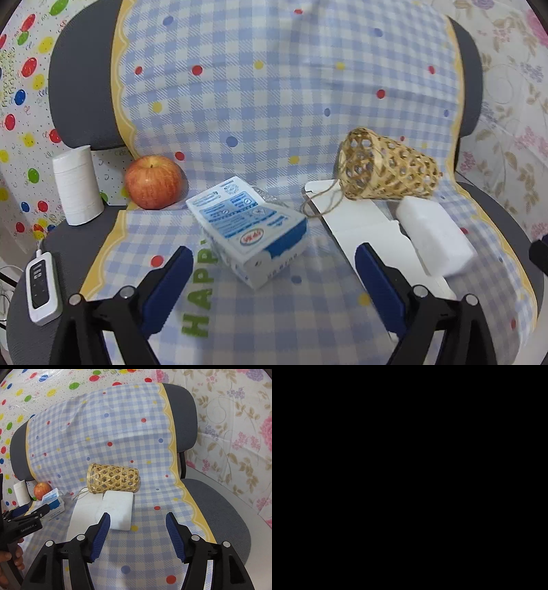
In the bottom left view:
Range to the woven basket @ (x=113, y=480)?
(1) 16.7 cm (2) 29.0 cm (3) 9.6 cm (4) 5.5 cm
(2)
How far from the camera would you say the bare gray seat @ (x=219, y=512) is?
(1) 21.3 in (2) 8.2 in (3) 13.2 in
(2)
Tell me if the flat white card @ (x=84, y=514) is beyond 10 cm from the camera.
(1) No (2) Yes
(2)
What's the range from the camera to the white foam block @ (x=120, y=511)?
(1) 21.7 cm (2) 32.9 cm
(1)
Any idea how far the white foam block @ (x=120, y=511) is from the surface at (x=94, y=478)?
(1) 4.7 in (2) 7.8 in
(1)
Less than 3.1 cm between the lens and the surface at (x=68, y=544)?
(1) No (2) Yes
(1)
